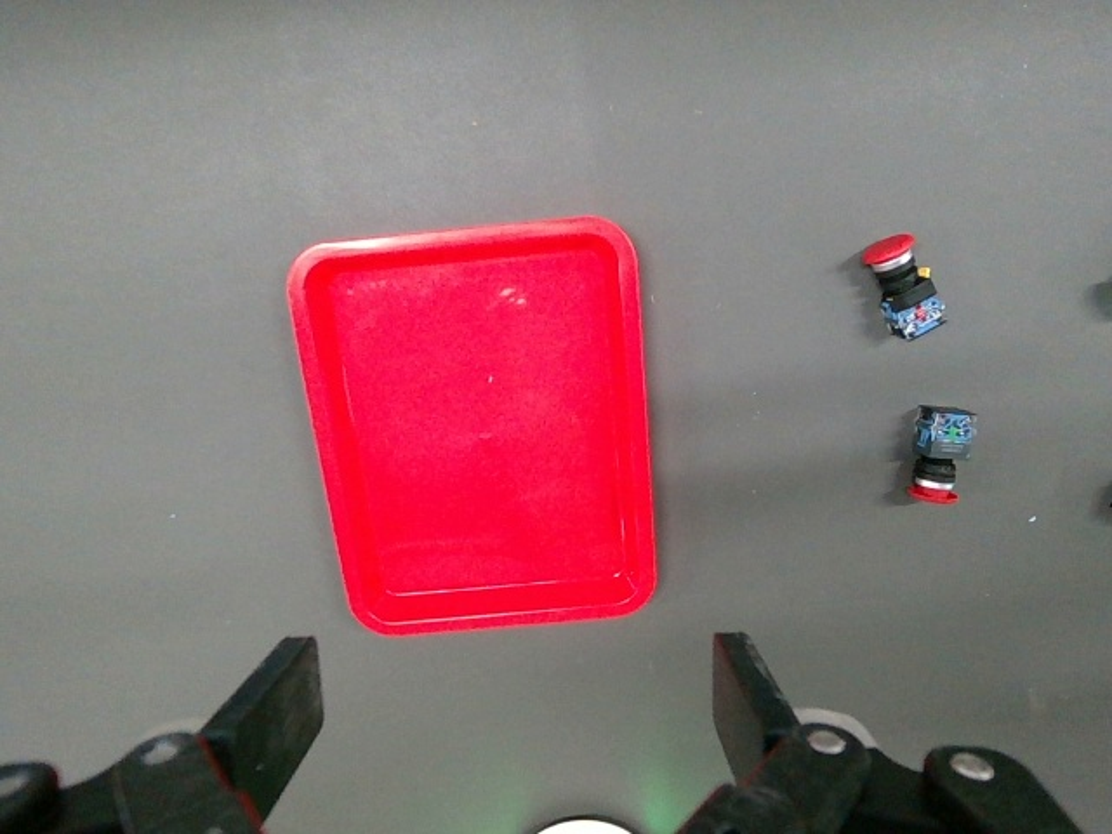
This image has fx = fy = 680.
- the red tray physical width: 26.3 centimetres
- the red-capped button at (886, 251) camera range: 50.6 centimetres
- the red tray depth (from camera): 54.4 centimetres
